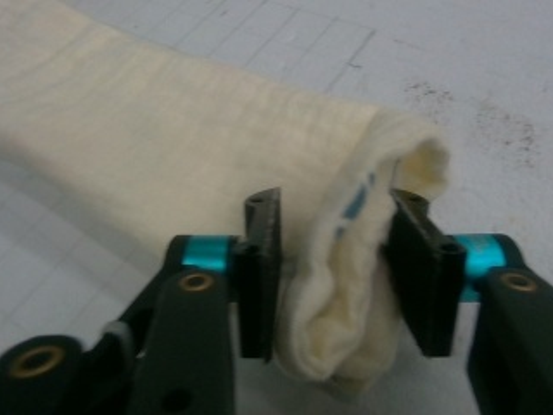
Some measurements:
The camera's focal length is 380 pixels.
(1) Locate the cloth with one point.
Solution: (142, 111)
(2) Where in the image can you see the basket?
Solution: not in this picture
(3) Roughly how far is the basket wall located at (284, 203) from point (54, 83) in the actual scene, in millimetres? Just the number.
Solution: no basket wall in view
